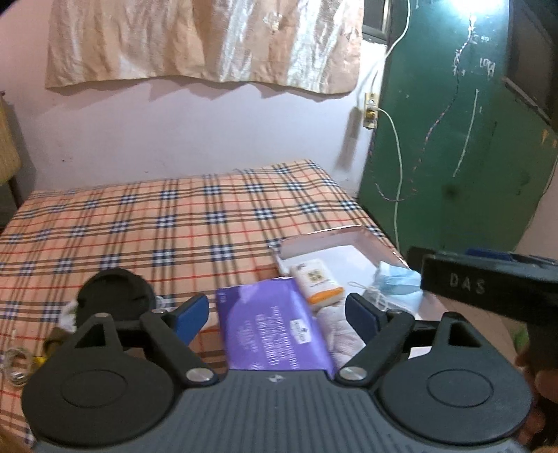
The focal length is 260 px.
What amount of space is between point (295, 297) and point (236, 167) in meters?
0.919

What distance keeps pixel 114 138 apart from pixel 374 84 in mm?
1148

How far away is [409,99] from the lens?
0.828 m

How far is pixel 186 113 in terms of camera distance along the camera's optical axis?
2.915ft

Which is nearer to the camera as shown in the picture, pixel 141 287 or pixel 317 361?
pixel 141 287

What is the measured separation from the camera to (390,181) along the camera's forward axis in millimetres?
1033

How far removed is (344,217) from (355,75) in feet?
2.583

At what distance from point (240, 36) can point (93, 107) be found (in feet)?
2.089

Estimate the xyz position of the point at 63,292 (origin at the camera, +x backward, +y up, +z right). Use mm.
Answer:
(-302, -88, -341)

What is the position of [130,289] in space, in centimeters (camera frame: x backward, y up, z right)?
(-19.5, -4.5, -12.6)

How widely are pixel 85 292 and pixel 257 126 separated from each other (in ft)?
3.169

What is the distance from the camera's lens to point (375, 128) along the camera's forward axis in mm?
1061

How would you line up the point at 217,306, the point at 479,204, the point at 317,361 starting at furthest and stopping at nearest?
1. the point at 479,204
2. the point at 217,306
3. the point at 317,361

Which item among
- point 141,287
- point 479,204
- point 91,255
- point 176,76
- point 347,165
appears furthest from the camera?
point 347,165

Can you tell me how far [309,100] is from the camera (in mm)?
978

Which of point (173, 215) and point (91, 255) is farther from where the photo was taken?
point (173, 215)

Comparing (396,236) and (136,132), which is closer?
(136,132)

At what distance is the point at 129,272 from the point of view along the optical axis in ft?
0.679

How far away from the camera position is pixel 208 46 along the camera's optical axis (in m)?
0.724

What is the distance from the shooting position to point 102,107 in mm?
756

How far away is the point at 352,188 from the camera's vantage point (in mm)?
1318

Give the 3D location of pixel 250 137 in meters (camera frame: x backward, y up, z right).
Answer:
(-1.022, 0.418, -0.114)

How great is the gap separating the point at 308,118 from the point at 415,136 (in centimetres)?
45.4
